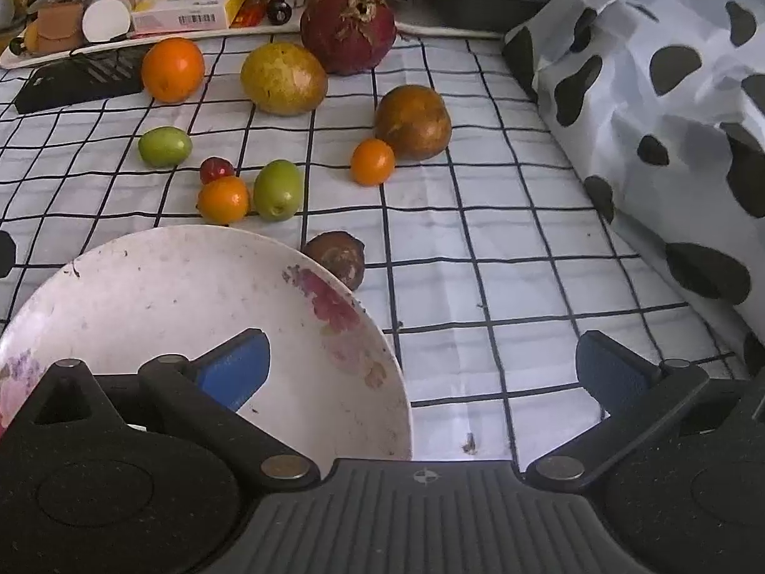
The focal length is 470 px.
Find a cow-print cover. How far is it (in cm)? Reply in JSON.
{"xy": [734, 94], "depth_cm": 28.1}
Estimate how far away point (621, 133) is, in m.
0.300
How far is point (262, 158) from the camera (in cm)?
29.4
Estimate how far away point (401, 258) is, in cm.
25.1
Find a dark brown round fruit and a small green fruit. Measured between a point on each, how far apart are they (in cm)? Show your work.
Dark brown round fruit: pixel (338, 252), depth ≈ 22.6 cm
Small green fruit: pixel (279, 182), depth ≈ 25.0 cm
Offset across the image ≈ 5.3 cm
Depth offset = 25.0 - 22.6 = 2.4 cm
Straight-line distance = sqrt(offset across the image^2 + depth offset^2) = sqrt(5.3^2 + 2.4^2) = 5.8 cm
